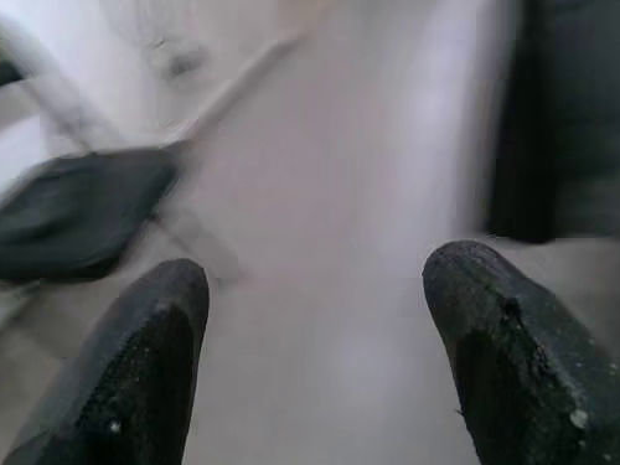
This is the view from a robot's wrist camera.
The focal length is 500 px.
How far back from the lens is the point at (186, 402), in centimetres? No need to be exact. The camera is 9 cm from the point at (186, 402).
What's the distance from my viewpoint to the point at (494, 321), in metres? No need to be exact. It's about 0.08 m away.
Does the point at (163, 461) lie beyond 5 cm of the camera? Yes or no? Yes
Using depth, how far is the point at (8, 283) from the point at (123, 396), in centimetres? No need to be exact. roughly 96 cm
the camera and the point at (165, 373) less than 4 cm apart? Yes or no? No
